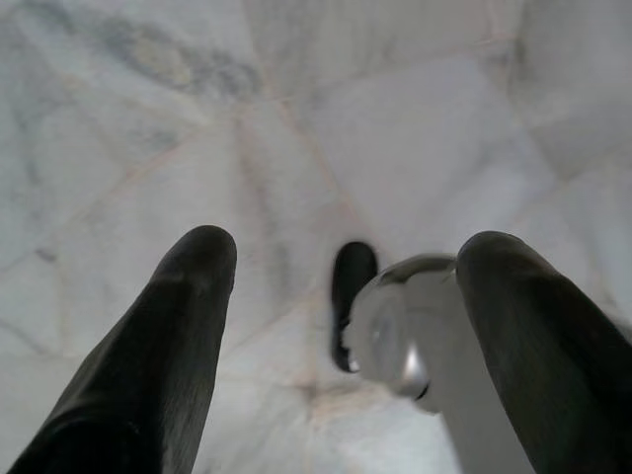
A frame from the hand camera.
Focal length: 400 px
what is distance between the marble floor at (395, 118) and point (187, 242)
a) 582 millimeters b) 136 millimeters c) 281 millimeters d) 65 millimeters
a) 582 millimeters
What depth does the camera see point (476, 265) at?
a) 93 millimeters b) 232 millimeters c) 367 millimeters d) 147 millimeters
a) 93 millimeters
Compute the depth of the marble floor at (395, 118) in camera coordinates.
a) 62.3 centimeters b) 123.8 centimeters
a) 62.3 centimeters
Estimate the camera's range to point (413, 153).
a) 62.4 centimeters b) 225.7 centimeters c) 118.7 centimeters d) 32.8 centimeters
a) 62.4 centimeters
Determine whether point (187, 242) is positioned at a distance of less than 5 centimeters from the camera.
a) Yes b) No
b) No
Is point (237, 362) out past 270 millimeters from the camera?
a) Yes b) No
a) Yes
